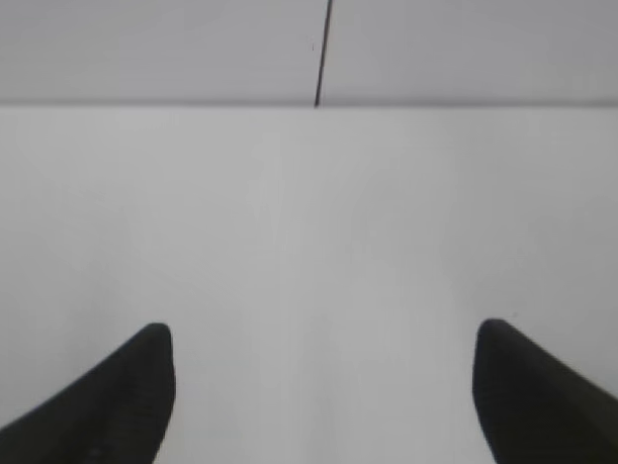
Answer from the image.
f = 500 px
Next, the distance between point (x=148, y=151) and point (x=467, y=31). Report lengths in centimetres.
26.6 centimetres

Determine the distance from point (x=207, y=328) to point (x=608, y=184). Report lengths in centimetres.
33.8 centimetres

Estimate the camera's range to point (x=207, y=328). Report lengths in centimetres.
30.6 centimetres

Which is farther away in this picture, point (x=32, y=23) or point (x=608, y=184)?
point (x=608, y=184)

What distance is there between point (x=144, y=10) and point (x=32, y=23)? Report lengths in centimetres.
7.6 centimetres

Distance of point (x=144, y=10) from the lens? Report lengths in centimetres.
34.4 centimetres

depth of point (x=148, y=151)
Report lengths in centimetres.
38.4 centimetres

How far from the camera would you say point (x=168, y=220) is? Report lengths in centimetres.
34.9 centimetres

